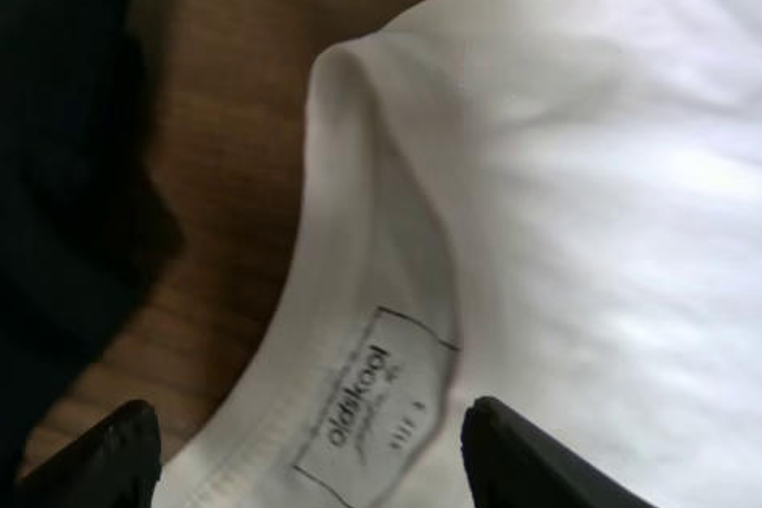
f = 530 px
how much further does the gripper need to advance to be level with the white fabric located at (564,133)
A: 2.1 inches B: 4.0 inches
B
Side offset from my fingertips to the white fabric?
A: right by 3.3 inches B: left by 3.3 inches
A
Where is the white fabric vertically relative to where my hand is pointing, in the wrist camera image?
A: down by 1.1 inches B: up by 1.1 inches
B
